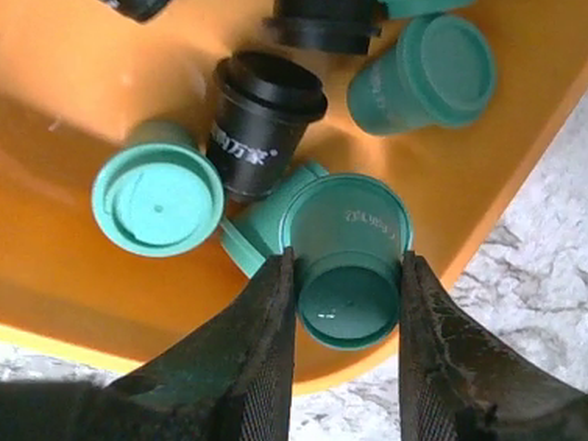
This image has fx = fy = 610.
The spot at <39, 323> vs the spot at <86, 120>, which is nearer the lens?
the spot at <39, 323>
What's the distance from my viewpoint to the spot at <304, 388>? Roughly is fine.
around 19 cm
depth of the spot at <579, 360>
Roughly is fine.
around 31 cm
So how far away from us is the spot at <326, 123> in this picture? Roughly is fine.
around 22 cm
